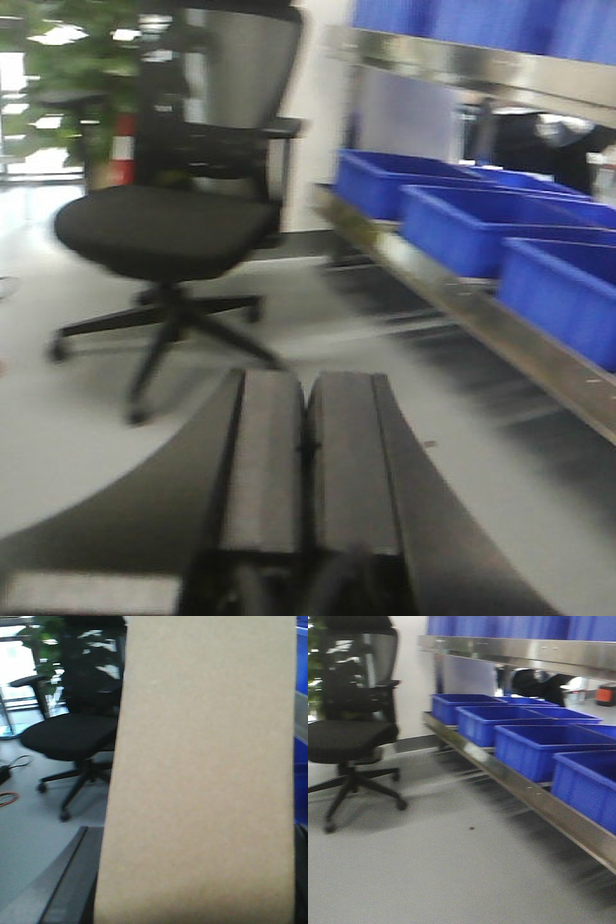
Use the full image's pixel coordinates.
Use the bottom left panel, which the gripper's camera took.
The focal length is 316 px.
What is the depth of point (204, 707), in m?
0.08
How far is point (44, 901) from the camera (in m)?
0.07
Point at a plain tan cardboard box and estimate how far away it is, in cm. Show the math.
Pixel: (200, 777)
Edge pixels: (113, 769), (292, 770)
Span in the image = sqrt((292 - 113)^2 + (770 - 769)^2) = 179 px
Physical span: about 4.5 cm
Distance from the camera = focal length * physical span / span in the image = 316 * 4.5 / 179 = 7.9 cm
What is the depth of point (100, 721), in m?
2.02
